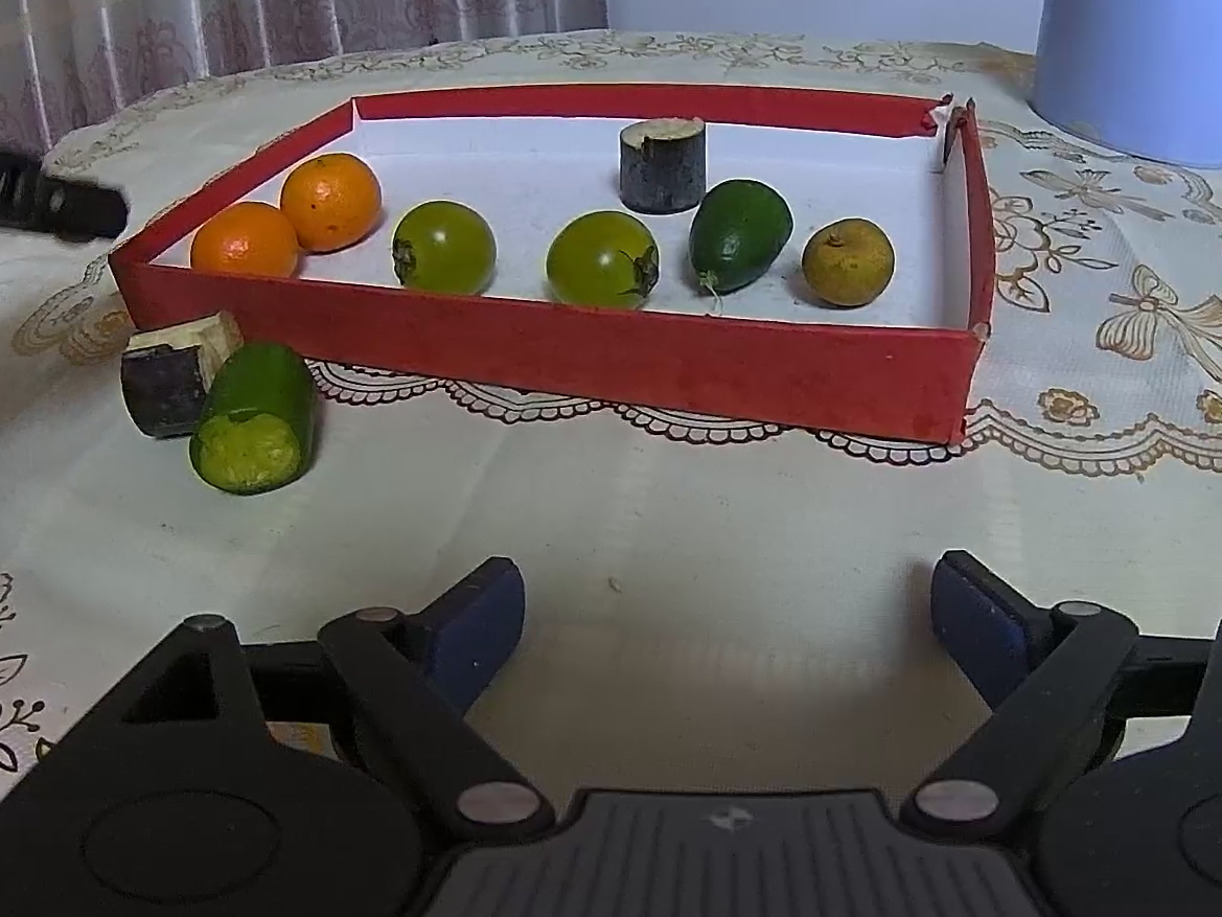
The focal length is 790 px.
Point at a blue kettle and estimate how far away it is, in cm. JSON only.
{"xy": [1156, 60], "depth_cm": 36.6}
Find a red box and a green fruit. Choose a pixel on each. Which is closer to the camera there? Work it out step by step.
Red box: pixel (831, 371), depth ≈ 18.8 cm
Green fruit: pixel (744, 225), depth ≈ 24.6 cm
Comparison: 18.8 < 24.6
Closer to the camera: red box
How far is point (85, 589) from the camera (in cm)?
14.8
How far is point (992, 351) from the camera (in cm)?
23.3
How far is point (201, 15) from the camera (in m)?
0.745
